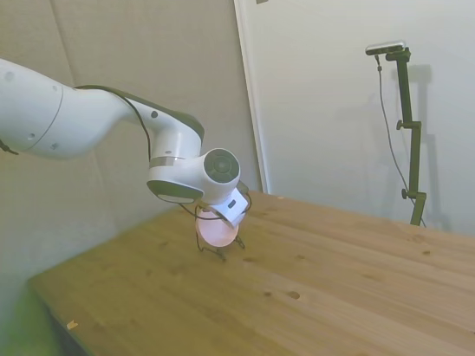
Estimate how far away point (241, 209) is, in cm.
77.6
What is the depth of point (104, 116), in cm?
52.5
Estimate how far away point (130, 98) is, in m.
0.595
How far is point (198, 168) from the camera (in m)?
0.632
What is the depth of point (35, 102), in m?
0.435
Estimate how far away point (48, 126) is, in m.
0.451
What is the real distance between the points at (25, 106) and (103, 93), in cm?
13.0
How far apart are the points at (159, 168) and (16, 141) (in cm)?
23.7
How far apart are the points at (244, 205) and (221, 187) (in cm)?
15.1
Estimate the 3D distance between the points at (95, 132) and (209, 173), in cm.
20.1
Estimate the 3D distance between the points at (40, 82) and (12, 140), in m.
0.083
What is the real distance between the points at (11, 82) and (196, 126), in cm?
32.7
